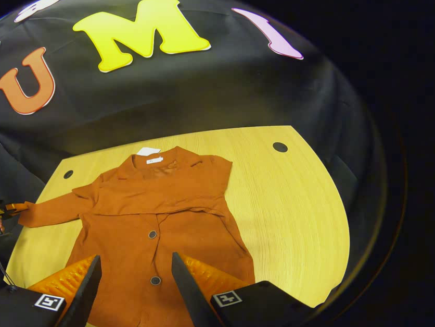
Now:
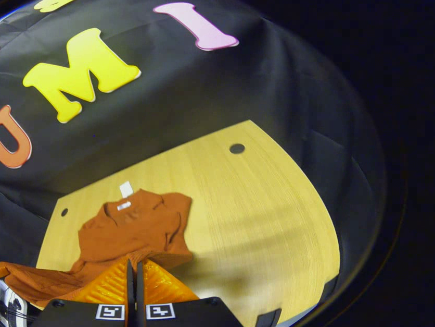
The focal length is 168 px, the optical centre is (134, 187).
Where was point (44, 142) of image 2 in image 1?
[71, 89]
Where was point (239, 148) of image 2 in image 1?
[282, 147]
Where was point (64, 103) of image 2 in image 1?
[114, 52]
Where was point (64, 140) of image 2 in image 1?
[96, 91]
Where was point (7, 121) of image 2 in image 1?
[35, 63]
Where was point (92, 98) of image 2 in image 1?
[148, 54]
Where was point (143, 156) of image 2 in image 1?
[179, 129]
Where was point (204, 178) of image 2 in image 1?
[245, 167]
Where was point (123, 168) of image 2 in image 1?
[150, 139]
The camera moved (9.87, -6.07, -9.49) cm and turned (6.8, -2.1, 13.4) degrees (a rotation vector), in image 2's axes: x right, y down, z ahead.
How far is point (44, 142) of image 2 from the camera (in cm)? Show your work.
Match in image 1: (71, 89)
Lens distortion: too large to triangulate
Depth ≈ 61.3 cm
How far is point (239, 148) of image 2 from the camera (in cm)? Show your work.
Match in image 1: (282, 147)
Lens distortion: too large to triangulate
Depth ≈ 48.9 cm
